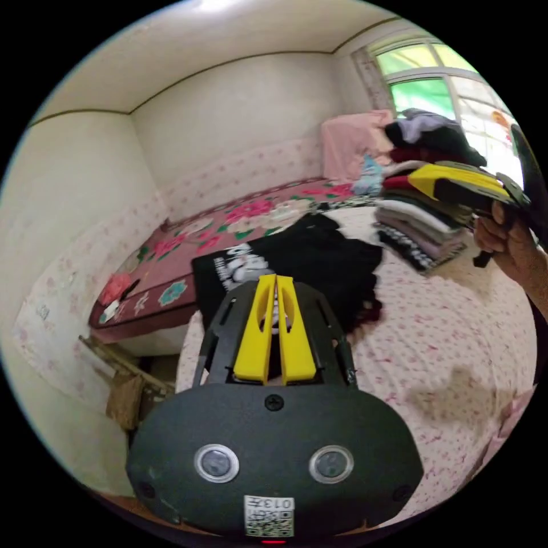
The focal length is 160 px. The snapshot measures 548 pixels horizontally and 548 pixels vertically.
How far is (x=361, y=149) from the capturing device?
1.070m

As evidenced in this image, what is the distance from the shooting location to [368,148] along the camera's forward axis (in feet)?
3.299
